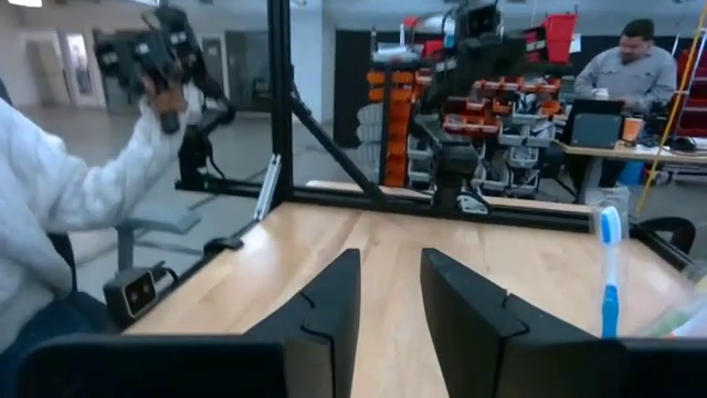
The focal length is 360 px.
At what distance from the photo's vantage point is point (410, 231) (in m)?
0.680

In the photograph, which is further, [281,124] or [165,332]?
[281,124]

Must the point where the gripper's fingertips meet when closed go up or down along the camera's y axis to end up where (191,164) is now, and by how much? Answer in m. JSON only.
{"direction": "up", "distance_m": 0.105}

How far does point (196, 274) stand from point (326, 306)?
50.2 cm

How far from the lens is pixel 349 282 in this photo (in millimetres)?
80

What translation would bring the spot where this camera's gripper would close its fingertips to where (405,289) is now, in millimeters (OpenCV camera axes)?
(60, 104, 387)

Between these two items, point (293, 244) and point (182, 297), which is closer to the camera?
point (182, 297)

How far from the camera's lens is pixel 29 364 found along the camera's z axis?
0.115 ft

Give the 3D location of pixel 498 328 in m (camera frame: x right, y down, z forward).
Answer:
(0.024, 0.022, 0.060)

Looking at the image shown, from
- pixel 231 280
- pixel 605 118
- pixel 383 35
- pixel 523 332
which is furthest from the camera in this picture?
pixel 383 35

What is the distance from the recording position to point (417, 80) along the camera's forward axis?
2.626m

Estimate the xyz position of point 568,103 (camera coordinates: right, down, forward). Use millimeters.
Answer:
(1231, -562, 2046)

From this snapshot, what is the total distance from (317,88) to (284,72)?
175.68 inches

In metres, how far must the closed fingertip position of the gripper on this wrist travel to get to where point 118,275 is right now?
0.414

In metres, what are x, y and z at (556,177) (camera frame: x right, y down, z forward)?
(1.275, -0.147, 2.251)

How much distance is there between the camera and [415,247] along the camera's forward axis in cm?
61.9

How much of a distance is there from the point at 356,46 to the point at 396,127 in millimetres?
1863

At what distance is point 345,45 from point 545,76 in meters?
2.690

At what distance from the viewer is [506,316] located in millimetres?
64

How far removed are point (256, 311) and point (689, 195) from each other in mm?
4707

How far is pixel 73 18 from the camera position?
12.837ft

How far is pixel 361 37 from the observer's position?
409.6 centimetres

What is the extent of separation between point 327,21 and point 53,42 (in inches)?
123.95

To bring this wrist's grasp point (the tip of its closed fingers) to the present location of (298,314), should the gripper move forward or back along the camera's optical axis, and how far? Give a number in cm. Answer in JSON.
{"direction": "back", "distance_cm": 4.4}

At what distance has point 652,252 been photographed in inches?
24.52

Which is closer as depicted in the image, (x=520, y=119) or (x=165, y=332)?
(x=165, y=332)

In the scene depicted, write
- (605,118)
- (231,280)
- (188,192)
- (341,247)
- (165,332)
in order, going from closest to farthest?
1. (165,332)
2. (231,280)
3. (341,247)
4. (188,192)
5. (605,118)
